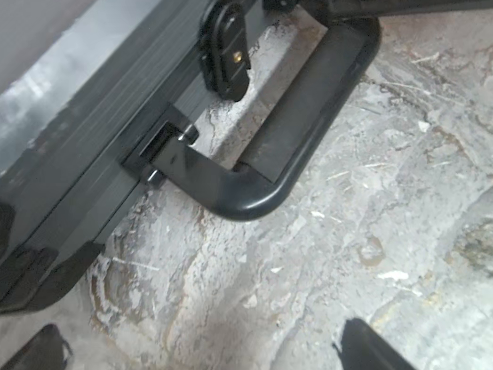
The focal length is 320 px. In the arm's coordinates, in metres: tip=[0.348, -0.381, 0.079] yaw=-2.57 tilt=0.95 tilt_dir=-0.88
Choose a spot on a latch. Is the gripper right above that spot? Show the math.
Latch: at (224, 53)
Spot straight below the gripper: (225, 331)
Gap right in the picture ≈ 0.008 m
Gap up in the picture ≈ 0.114 m
Picture right, in the arm's axes = (cos(yaw), sin(yaw)) = (cos(-2.57), sin(-2.57)) = (-0.841, -0.541)
Picture up, in the arm's axes = (-sin(yaw), cos(yaw)) = (0.541, -0.841)
Move = gap right × picture right + gap up × picture up = 0.008 × (-0.841, -0.541) + 0.114 × (0.541, -0.841) = (0.055, -0.100) m
Target = tip + move = (0.348, -0.381) + (0.055, -0.100) = (0.403, -0.481) m
Length of the move = √(0.055² + (-0.100)²) = 0.114 m
Lined up (within 0.02 m)? 0.114 ≥ 0.02, so no
